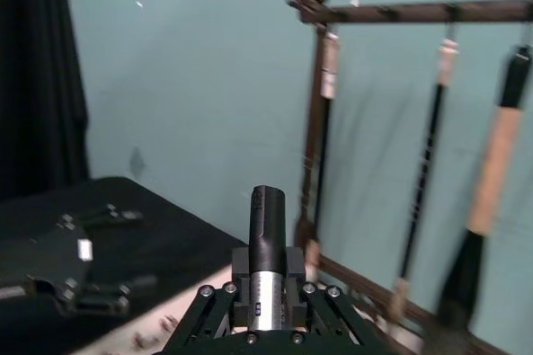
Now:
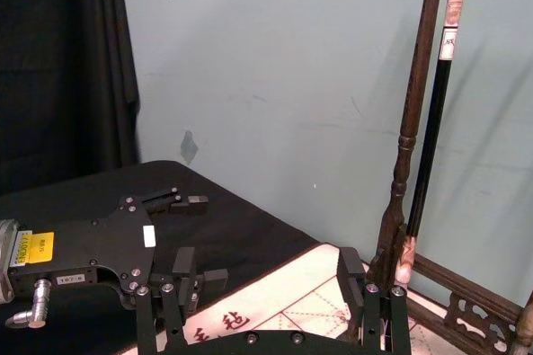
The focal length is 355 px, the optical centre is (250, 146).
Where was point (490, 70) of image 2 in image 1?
[380, 100]
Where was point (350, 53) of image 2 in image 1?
[274, 81]
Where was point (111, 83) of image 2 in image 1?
[58, 100]
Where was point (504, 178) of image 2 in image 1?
[395, 189]
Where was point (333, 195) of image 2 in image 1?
hidden
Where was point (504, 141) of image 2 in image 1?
[393, 158]
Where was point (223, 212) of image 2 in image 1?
[167, 225]
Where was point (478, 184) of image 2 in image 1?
[377, 194]
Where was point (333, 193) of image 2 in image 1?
hidden
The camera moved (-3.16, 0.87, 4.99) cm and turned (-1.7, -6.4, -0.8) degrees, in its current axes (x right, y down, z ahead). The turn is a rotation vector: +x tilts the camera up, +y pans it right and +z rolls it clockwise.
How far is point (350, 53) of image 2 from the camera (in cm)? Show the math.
In image 1: (274, 81)
Lens distortion: small
With the camera's turn undone = (274, 81) rotated by (1.7, 6.4, 0.8) degrees = (316, 70)
Disparity in x = 316 - 350 = -34 px
Pixels from centre = 316 - 250 = 66 px
Depth = (focal length × move right - pixels from centre × move ahead) / disparity = (355 × (-3.16) - 66 × 4.99) / (-34) = (-1121.8 - 329.34) / (-34) = -1451.14 / (-34) = 42.7 cm
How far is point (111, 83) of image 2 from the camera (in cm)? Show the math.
In image 1: (58, 100)
Lens distortion: small
With the camera's turn undone = (58, 100) rotated by (1.7, 6.4, 0.8) degrees = (107, 90)
Disparity in y = 90 - 83 = 7 px, too small to triangulate
Estimated depth ≈ 84.4 cm
